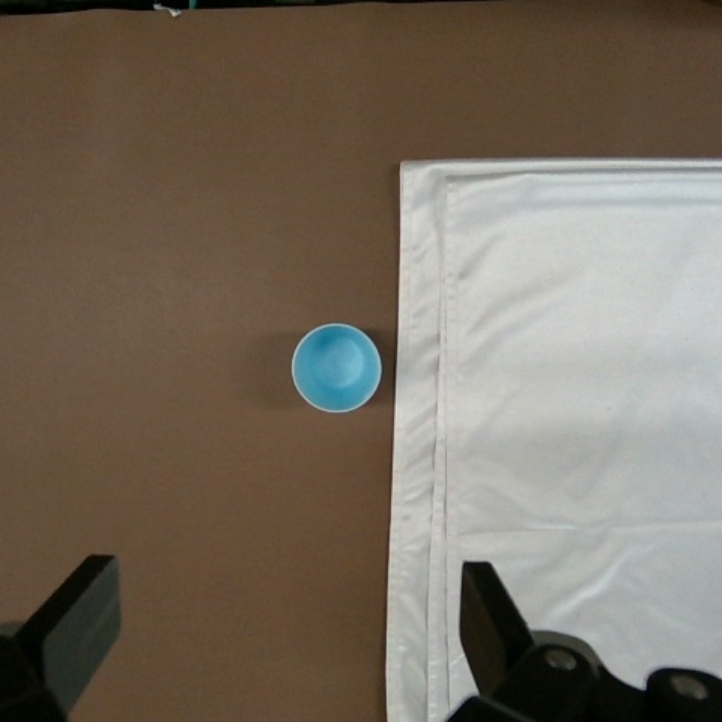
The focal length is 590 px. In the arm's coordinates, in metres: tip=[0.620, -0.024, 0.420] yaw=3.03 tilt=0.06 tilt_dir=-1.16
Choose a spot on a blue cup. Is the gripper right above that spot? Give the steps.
Blue cup: pixel (337, 367)
Going straight down, the gripper lands at: (332, 414)
Gap right in the picture ≈ 0.007 m
Gap up in the picture ≈ 0.047 m
Picture right, in the arm's axes = (cos(yaw), sin(yaw)) = (cos(3.03), sin(3.03)) = (-0.994, 0.111)
Picture up, in the arm's axes = (-sin(yaw), cos(yaw)) = (-0.111, -0.994)
Move = gap right * picture right + gap up * picture up = 0.007 * (-0.994, 0.111) + 0.047 * (-0.111, -0.994) = (-0.012, -0.046) m
Goal = tip + move = (0.620, -0.024) + (-0.012, -0.046) = (0.608, -0.070) m
Distance to move = sqrt((-0.012)^2 + (-0.046)^2) = 0.048 m
Lined up (within 0.02 m)? 0.048 >= 0.02, so no
